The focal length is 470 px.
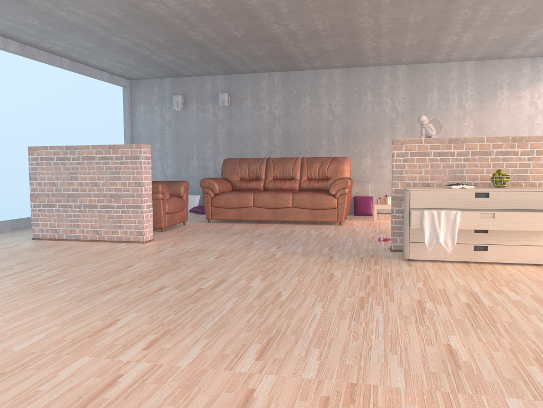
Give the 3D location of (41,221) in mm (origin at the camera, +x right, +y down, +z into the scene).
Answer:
(-2601, 201, 5321)

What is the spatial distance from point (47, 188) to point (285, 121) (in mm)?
4275

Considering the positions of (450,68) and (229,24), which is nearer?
(229,24)

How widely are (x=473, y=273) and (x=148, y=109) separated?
275 inches

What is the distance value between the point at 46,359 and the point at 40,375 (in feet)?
0.53

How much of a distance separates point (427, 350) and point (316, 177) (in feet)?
17.2

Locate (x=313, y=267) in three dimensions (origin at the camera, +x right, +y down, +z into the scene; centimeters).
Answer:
(34, 51, 376)

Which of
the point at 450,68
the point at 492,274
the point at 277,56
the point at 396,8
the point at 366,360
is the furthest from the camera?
the point at 450,68

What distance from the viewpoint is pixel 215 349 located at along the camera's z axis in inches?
81.6

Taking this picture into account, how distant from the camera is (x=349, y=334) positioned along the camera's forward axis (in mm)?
2239

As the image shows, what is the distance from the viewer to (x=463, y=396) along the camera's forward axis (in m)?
1.63

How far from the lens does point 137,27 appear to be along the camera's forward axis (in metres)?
5.61

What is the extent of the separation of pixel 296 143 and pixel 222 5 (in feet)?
12.1

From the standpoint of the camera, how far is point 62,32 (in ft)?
19.0

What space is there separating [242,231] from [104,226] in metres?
1.67

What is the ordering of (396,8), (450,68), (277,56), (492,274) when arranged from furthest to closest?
(450,68), (277,56), (396,8), (492,274)

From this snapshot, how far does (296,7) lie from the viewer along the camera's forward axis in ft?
16.2

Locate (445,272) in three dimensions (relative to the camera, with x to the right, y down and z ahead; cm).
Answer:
(132, 52, 356)

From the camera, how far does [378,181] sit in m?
7.98

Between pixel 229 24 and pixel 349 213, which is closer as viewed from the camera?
pixel 229 24

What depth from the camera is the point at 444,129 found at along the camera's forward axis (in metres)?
7.68

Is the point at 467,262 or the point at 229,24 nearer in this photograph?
the point at 467,262

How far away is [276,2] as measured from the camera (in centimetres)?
478
